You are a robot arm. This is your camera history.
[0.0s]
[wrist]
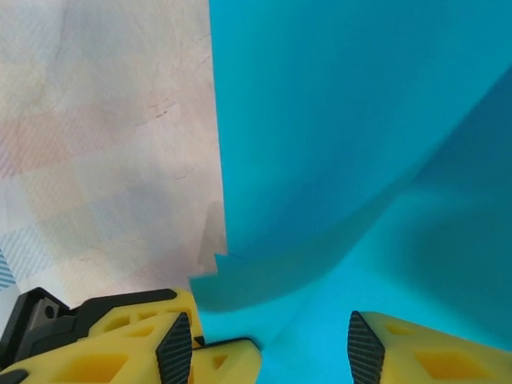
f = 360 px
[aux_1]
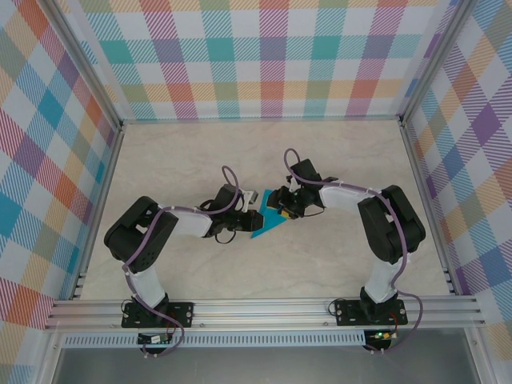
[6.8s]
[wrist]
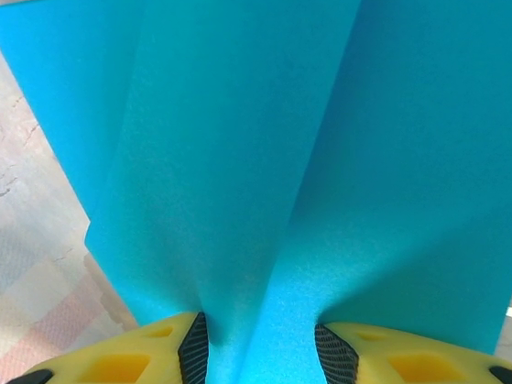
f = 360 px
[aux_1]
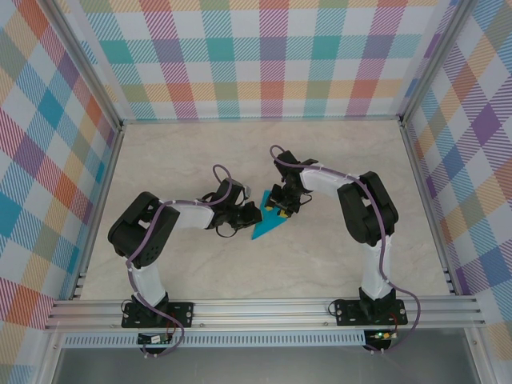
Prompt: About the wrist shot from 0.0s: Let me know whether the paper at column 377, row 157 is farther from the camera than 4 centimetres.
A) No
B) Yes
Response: B)

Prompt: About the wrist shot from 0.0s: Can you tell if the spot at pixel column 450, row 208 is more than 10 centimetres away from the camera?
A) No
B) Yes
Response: A)

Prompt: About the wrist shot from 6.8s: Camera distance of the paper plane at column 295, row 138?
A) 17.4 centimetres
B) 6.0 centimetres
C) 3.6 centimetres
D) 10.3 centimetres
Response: B)

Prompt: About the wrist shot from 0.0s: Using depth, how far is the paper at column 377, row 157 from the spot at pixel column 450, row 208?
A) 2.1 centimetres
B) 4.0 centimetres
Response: A)

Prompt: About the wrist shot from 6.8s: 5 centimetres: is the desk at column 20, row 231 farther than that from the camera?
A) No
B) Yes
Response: B)

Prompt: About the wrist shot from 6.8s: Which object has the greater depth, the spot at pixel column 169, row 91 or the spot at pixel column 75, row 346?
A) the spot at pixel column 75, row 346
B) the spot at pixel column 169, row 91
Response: A)

